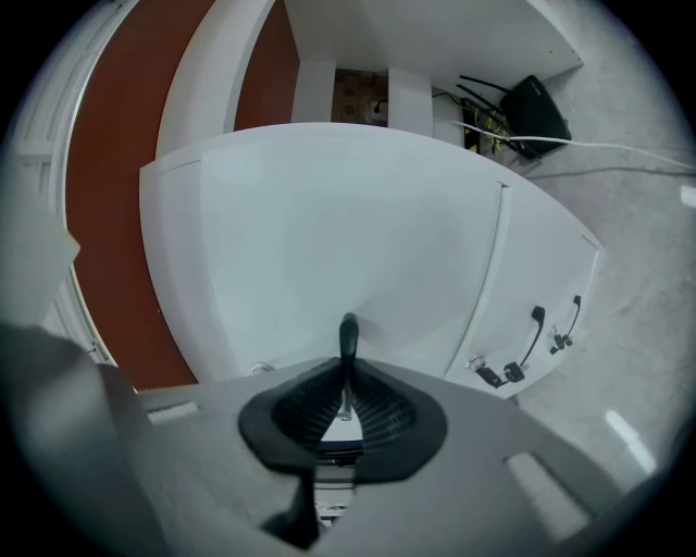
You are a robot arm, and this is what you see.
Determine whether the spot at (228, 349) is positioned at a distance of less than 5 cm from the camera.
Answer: No
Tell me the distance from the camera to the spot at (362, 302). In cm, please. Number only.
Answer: 10.2
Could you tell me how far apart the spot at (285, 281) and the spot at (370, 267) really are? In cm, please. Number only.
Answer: 5.1
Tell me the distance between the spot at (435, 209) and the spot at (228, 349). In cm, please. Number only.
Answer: 17.8
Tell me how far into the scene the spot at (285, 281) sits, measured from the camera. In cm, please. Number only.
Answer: 9.6
